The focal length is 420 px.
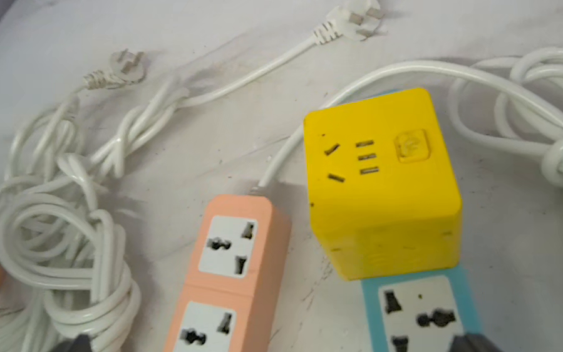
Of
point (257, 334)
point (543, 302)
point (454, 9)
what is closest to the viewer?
point (543, 302)

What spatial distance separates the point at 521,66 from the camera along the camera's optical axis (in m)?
0.25

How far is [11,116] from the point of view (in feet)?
1.62

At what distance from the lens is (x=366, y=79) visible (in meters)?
0.29

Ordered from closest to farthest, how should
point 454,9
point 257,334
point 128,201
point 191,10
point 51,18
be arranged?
point 257,334 < point 454,9 < point 128,201 < point 191,10 < point 51,18

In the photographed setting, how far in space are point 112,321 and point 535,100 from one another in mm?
276

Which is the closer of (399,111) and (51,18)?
(399,111)

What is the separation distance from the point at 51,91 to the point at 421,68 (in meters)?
0.43

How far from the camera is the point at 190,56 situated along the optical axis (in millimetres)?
416

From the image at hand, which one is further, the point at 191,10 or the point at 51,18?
the point at 51,18

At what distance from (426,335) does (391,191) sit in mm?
71

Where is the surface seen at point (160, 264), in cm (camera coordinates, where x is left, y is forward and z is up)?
(9.0, 31.7, -5.8)

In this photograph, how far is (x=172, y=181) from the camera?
1.145ft

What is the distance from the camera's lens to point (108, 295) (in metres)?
0.28

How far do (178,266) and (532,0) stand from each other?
310 millimetres

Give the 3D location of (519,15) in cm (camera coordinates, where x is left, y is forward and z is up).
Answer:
(-17.0, 29.6, 10.8)

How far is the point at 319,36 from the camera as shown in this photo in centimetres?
34.8

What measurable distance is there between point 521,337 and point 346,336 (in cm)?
8.5

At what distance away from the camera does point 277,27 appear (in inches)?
15.26

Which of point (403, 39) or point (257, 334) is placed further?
point (403, 39)

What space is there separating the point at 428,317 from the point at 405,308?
0.43 inches

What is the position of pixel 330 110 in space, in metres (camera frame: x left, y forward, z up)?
(-0.023, 0.203, 0.031)

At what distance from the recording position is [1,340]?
1.012 ft
